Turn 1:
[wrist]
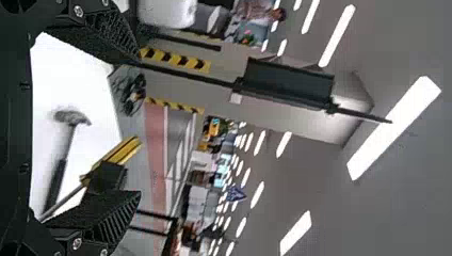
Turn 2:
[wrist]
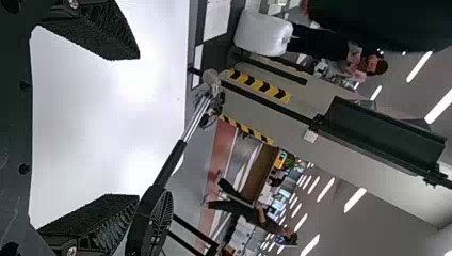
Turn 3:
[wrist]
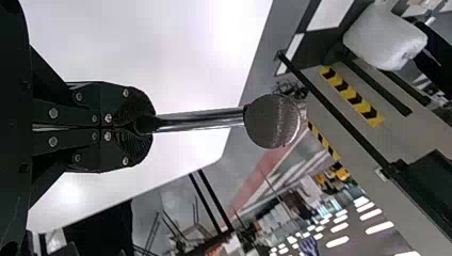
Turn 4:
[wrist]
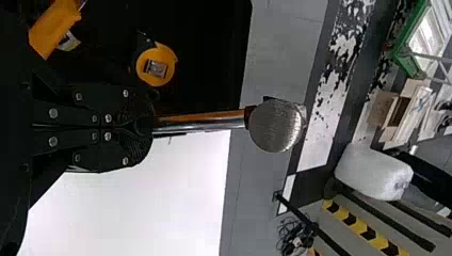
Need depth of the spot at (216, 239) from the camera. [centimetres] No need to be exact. The spot at (216, 239) sits about 65 cm away.
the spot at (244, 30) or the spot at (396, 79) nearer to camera Pretty sure it's the spot at (244, 30).
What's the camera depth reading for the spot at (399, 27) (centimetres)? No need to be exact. Maybe 203 cm.
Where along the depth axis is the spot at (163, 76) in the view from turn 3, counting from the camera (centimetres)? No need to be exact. 44 cm.
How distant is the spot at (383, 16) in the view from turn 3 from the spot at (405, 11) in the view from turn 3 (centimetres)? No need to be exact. The distance is about 72 cm.
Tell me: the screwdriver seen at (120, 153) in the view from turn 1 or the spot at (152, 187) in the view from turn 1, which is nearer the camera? The screwdriver seen at (120, 153) in the view from turn 1.
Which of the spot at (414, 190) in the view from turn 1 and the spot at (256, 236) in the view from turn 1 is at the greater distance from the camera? I'd go with the spot at (256, 236) in the view from turn 1.
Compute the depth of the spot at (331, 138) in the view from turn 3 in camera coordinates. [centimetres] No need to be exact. I'd say 257 cm.
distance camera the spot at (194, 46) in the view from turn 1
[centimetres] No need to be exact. I'd estimate 242 cm.
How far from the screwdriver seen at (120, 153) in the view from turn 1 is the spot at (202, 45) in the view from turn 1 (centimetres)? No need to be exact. Just about 232 cm.
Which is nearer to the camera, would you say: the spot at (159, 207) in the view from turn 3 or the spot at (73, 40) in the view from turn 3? The spot at (73, 40) in the view from turn 3 is the nearer one.
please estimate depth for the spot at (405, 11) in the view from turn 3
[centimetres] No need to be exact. Roughly 234 cm.
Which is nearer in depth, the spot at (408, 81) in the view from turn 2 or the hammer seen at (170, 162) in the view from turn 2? The hammer seen at (170, 162) in the view from turn 2 is nearer the lens.
